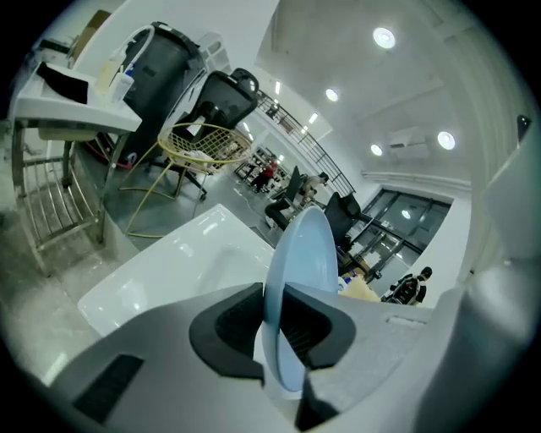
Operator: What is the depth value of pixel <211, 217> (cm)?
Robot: Pixel <211, 217> sits about 32.0 cm away.
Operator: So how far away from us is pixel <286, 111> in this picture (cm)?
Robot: Around 457.6 cm.
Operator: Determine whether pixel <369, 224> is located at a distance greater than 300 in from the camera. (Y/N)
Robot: N
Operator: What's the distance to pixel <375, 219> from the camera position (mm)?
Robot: Somewhere near 3922 mm.
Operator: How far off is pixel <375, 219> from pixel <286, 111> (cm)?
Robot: It's about 569.9 cm.
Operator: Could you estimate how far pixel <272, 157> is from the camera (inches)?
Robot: About 198.8 in from the camera.
